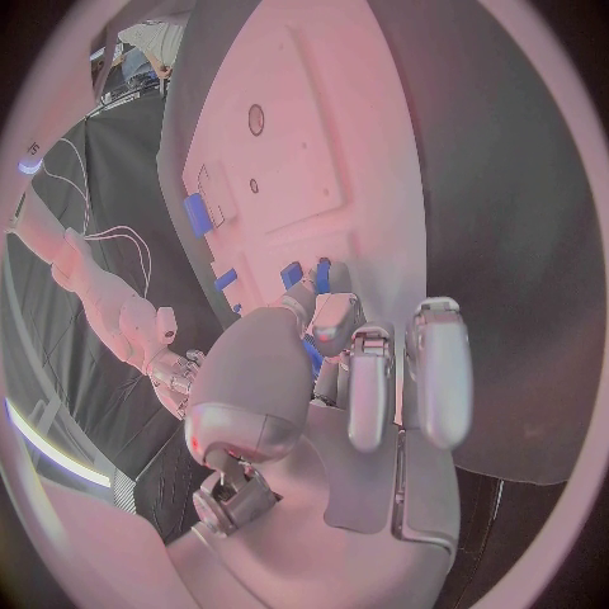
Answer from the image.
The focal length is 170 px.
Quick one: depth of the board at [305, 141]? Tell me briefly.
Depth: 9.8cm.

